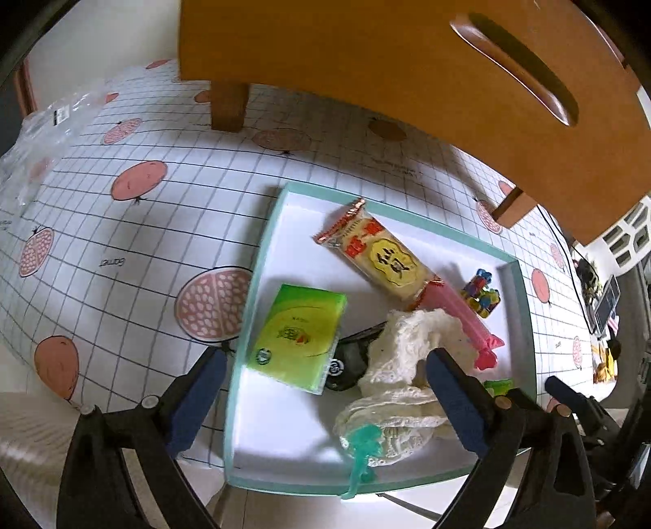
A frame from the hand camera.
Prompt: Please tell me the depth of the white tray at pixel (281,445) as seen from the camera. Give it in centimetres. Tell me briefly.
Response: In this image, the depth of the white tray at pixel (281,445) is roughly 14.4 centimetres.

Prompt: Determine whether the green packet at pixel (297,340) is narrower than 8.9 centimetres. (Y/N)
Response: Y

